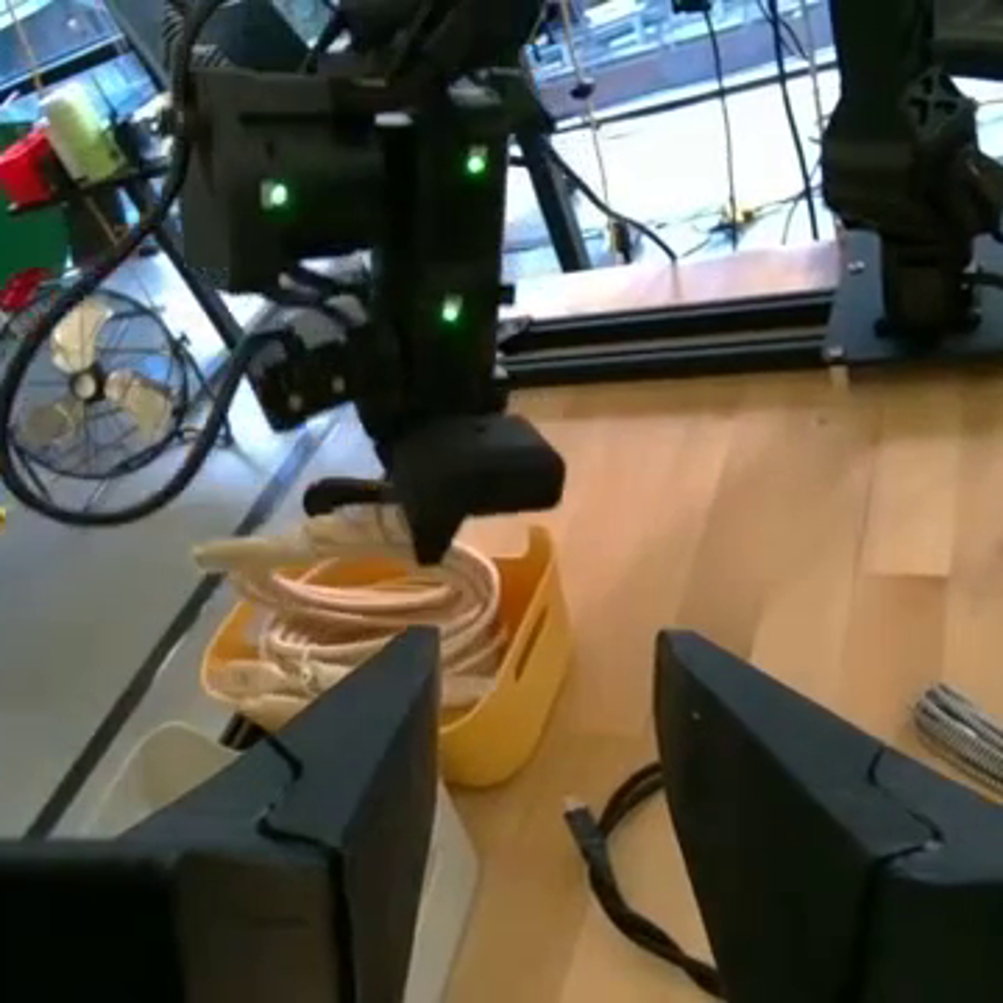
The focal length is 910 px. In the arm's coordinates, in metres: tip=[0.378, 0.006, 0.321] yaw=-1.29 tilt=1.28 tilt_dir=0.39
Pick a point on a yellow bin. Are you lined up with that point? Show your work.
Yellow bin: pixel (494, 670)
Going straight down, the gripper lands: below the picture
Offset right in the picture ≈ -0.087 m
Offset up in the picture ≈ 0.252 m
Picture right, in the arm's axes = (cos(yaw), sin(yaw)) = (cos(-1.29), sin(-1.29)) = (0.277, -0.961)
Picture up, in the arm's axes = (-sin(yaw), cos(yaw)) = (0.961, 0.277)
Move = offset right * picture right + offset up * picture up = -0.087 * (0.277, -0.961) + 0.252 * (0.961, 0.277) = (0.218, 0.153) m
New position = tip + move = (0.378, 0.006) + (0.218, 0.153) = (0.596, 0.159) m
Distance to move = sqrt(0.218^2 + 0.153^2) = 0.266 m
Lined up (within 0.02 m)? 0.266 >= 0.02, so no
